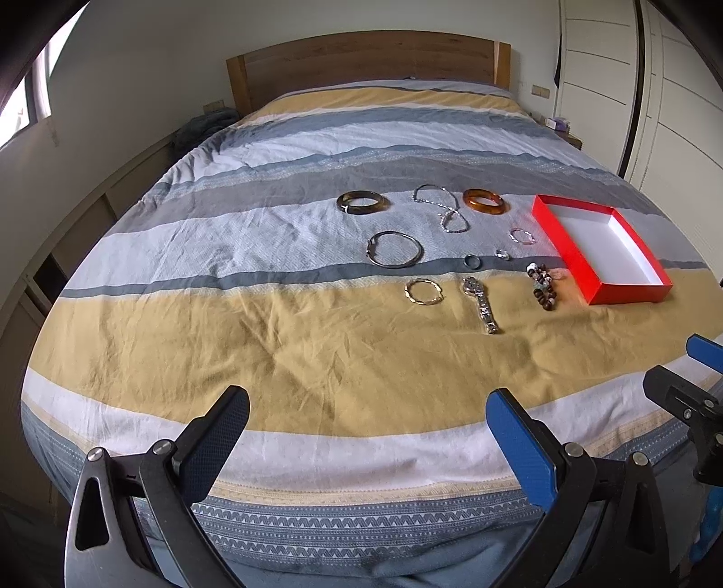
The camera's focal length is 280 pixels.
Measure how far pixel (238,234) and pixel (439,420) are from each other. (Unit: cm) 39.3 centimeters
Measure how far pixel (414,456) and pixel (204,457) are from each other. (Unit: cm) 16.4 centimeters
Measure how far pixel (452,270) and pixel (472,326) are from each other. (Unit: cm) 8.2 centimeters
Give me the range from the camera to pixel (439,420). (Unit: cm) 20.4 centimeters
Give me the range from the camera to pixel (204,457). (Unit: cm) 6.6 centimeters
